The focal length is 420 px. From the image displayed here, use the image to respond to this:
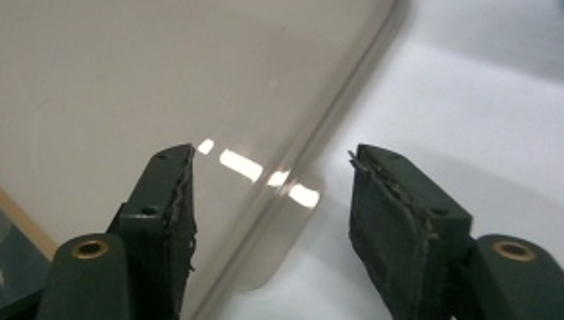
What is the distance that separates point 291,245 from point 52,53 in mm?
157

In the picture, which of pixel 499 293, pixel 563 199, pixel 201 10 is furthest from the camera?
pixel 201 10

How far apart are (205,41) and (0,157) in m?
0.10

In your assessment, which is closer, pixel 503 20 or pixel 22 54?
pixel 503 20

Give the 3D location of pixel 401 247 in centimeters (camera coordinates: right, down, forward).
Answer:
(2.2, 1.6, 7.9)

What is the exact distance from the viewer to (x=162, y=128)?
0.523ft

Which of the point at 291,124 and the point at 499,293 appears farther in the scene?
the point at 291,124

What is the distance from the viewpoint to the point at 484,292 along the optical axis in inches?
2.57

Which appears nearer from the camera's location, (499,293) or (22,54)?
(499,293)

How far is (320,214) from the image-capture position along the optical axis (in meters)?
0.13

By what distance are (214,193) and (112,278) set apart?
0.08 metres

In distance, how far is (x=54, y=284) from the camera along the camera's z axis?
0.06 meters

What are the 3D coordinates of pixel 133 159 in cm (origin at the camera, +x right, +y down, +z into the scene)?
(-5.7, 0.0, 15.6)

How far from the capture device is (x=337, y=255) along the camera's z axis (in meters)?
0.12

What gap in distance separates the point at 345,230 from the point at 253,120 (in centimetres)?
5.2

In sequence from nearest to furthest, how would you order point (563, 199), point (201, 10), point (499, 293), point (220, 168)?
point (499, 293), point (563, 199), point (220, 168), point (201, 10)

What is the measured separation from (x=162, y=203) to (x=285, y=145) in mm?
75

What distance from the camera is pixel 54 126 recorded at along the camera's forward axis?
17.4cm

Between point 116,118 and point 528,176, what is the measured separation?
145 millimetres

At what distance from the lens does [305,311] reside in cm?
11.9

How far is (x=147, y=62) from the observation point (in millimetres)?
177

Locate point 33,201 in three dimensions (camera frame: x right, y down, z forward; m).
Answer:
(-0.100, 0.017, 0.158)

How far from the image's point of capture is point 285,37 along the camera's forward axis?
0.540 feet
